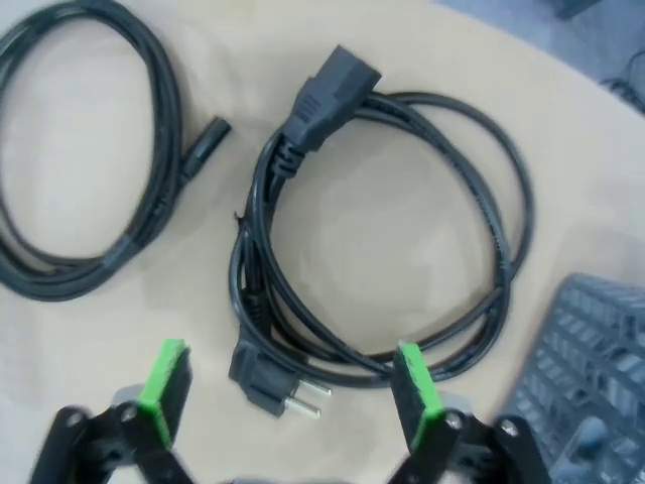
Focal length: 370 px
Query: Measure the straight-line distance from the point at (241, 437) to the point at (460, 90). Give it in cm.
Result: distance from the point at (241, 437) to the point at (460, 90) is roughly 24.5 cm
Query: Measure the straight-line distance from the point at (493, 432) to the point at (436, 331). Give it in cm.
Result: distance from the point at (493, 432) to the point at (436, 331) is roughly 12.4 cm
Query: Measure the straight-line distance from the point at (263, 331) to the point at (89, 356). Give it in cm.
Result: distance from the point at (263, 331) to the point at (89, 356) is roughly 12.4 cm
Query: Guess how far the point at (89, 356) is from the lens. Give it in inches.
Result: The point at (89, 356) sits 7.6 in from the camera.
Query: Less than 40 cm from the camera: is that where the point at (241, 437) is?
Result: Yes.
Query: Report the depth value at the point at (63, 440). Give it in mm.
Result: The point at (63, 440) lies at roughly 67 mm from the camera.
